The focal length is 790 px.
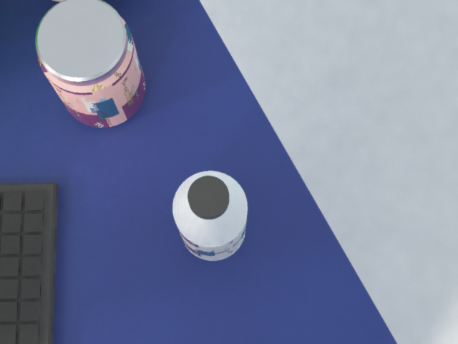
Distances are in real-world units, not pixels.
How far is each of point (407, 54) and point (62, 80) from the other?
0.950m

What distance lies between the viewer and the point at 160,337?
26.74 inches

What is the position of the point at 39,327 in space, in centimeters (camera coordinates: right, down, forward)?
(-16.0, 13.2, 66.8)

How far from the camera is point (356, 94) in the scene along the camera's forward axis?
1420mm

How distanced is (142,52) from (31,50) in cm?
10.4

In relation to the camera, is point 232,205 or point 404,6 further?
point 404,6

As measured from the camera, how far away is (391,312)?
1329 millimetres

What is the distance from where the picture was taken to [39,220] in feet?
2.252

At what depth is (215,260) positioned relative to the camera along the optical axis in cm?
69.3

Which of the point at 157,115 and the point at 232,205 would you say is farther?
the point at 157,115

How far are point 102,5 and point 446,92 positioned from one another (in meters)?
0.937

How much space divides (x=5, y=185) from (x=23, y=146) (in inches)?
1.72

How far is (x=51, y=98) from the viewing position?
730 millimetres

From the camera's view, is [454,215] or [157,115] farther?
[454,215]

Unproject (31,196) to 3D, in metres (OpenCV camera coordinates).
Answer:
(-0.173, 0.021, 0.691)

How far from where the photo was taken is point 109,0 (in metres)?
0.753

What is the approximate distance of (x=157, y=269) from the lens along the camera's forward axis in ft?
2.273

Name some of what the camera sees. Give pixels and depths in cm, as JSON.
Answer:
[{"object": "jar", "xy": [91, 61], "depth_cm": 61.0}]
